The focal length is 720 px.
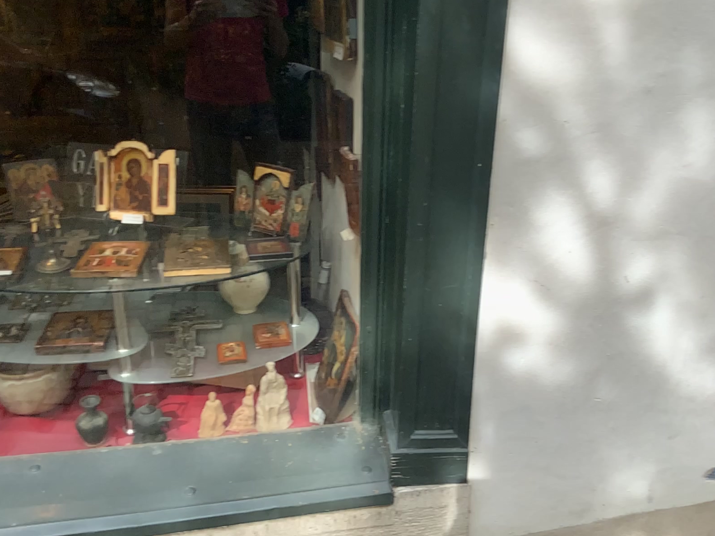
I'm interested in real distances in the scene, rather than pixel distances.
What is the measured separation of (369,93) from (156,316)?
0.82 metres

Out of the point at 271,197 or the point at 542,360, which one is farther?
the point at 271,197

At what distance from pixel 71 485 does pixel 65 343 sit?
1.05 ft

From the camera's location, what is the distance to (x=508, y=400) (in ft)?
5.04

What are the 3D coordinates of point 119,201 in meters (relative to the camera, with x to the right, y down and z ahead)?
(-0.60, -0.17, 1.82)

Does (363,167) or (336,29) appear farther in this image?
(363,167)

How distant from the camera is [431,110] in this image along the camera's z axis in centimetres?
128

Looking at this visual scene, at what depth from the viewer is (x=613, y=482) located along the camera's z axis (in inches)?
66.4

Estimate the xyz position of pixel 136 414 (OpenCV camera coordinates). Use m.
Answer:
(-0.54, 0.36, 1.77)

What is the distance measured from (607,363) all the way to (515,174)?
1.65 ft

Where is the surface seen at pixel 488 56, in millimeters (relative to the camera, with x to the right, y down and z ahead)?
(229, -371, 1245)

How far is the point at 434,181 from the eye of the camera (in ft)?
4.36

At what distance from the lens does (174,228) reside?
1.74m

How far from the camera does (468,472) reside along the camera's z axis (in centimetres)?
157

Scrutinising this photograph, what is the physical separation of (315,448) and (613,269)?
0.76 m

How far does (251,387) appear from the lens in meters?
1.88

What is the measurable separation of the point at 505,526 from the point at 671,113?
97cm

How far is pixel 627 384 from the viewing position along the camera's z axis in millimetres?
1590

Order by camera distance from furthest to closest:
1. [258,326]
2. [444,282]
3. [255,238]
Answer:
[258,326]
[255,238]
[444,282]

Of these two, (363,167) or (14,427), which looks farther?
(14,427)

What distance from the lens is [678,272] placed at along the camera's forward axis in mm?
1503

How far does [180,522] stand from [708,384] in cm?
120

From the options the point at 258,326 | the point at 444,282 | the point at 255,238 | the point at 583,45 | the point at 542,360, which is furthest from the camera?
the point at 258,326
